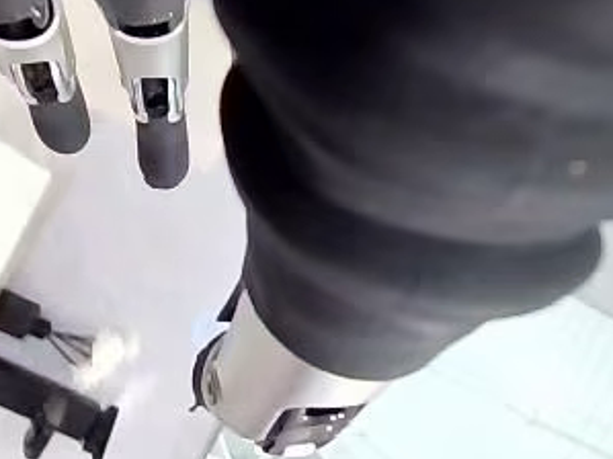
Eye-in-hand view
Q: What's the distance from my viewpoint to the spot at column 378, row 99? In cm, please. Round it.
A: 6cm
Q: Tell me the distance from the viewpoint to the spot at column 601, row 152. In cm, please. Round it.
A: 7cm
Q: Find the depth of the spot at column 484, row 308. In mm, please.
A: 84mm
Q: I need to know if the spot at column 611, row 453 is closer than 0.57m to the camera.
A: nope
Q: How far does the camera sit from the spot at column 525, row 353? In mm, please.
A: 869mm
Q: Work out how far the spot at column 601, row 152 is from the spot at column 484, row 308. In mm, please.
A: 24mm
